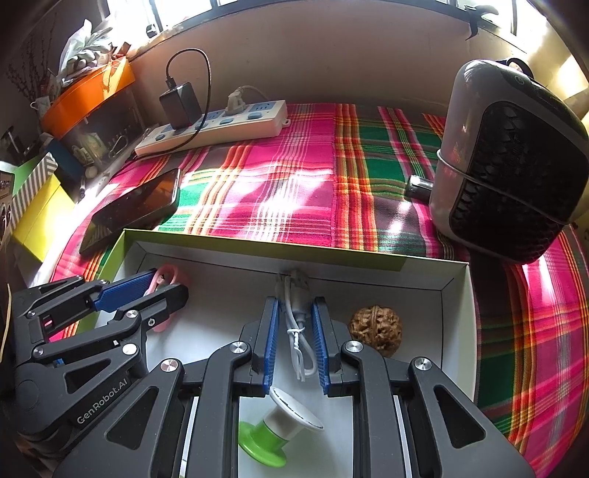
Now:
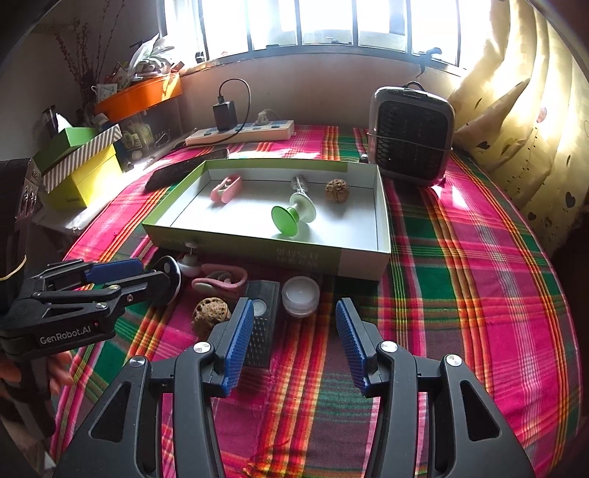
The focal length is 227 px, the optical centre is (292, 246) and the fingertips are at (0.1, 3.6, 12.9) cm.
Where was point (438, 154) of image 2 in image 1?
[553, 230]
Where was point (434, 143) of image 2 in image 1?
[555, 208]
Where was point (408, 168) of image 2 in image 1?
[499, 242]
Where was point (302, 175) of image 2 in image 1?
[300, 269]
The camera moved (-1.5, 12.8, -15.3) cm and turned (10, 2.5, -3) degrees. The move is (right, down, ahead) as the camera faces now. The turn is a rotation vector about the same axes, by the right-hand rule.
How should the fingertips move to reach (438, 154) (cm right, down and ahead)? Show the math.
Same point in image 1: (553, 230)
Lens distortion: too large to triangulate
Depth ≈ 23.1 cm
Right of the camera ≈ 18.7 cm
Down from the camera ≈ -11.8 cm
Offset = (right, down, depth) - fingertips = (18.7, -11.8, 23.1) - (0.1, 3.6, 12.9) = (18.6, -15.4, 10.2) cm
Is that point where the fingertips would close? no
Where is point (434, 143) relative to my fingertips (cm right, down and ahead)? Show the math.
Same point in image 1: (555, 208)
Lens distortion: too large to triangulate
Depth ≈ 22.5 cm
Right of the camera ≈ 17.9 cm
Down from the camera ≈ -13.1 cm
Offset = (right, down, depth) - fingertips = (17.9, -13.1, 22.5) - (0.1, 3.6, 12.9) = (17.8, -16.7, 9.6) cm
Is that point where the fingertips would close? no
